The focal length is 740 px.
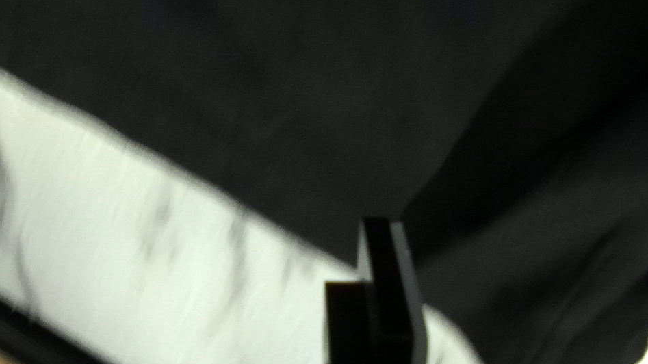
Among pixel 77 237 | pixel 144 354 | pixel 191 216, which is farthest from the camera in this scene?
pixel 144 354

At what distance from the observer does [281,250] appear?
26.2 centimetres

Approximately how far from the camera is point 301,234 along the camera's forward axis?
251mm

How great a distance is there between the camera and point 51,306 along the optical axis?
1.057 ft

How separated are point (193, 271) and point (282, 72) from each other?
0.10 m

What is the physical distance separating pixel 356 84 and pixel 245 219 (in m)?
0.07

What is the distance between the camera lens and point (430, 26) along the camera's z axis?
20.2 cm

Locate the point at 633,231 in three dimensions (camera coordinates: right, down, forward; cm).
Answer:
(8.6, 1.4, 20.9)

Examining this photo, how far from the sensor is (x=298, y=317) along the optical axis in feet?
0.90

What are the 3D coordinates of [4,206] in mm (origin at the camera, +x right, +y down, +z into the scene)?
(-131, 10, 299)

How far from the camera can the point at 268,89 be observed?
0.750ft

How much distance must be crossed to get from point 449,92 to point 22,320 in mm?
229

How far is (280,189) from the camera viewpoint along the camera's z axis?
245 mm

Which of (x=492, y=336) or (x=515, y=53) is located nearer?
(x=515, y=53)

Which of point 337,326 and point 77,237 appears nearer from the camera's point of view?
point 337,326

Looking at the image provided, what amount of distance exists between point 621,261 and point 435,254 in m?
0.05

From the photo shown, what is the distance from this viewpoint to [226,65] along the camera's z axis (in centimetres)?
22.9

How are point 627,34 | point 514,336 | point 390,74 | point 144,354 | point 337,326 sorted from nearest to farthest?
point 337,326 → point 627,34 → point 390,74 → point 514,336 → point 144,354

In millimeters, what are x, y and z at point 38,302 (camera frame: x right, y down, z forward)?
(-128, 54, 325)

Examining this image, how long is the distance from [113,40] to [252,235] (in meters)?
0.08

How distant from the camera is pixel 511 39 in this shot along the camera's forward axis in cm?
19.5

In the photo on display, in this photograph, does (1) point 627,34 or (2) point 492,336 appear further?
(2) point 492,336

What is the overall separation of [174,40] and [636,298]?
0.16 metres
